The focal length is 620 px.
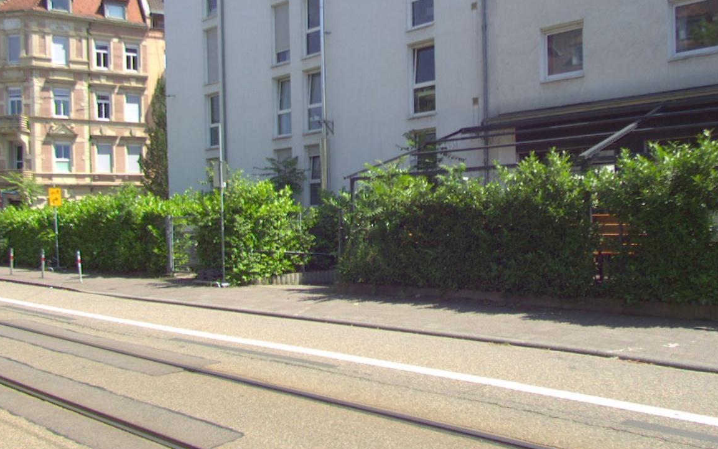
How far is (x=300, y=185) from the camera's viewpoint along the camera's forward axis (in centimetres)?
2272

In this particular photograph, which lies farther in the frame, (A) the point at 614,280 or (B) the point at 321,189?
(B) the point at 321,189

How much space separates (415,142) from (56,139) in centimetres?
3119

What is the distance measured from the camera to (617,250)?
402 inches

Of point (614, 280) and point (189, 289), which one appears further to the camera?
point (189, 289)

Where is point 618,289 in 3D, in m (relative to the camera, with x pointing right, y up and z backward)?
(4.11, -1.00, -9.94)

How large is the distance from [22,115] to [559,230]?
40.7m

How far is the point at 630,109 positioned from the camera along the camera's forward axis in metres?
15.1

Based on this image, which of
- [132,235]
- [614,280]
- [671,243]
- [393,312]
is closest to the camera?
[671,243]

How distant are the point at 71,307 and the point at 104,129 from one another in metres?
33.3

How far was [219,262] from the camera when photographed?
16.6 metres

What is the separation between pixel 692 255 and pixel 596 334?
1940mm

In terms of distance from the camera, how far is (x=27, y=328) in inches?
384

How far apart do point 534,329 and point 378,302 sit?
12.8 feet

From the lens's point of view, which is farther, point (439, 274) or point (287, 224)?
point (287, 224)

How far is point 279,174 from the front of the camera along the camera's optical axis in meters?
22.1

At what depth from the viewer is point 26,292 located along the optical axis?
17139mm

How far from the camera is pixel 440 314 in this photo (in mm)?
10713

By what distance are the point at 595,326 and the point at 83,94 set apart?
1630 inches

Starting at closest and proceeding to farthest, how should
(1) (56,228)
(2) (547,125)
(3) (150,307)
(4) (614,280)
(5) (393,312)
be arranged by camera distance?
1. (4) (614,280)
2. (5) (393,312)
3. (3) (150,307)
4. (2) (547,125)
5. (1) (56,228)

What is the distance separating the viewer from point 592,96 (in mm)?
15986

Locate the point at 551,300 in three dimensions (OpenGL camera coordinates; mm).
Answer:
(3269, -1251, -10646)

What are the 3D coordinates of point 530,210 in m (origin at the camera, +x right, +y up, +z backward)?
(2.95, 0.23, -10.77)
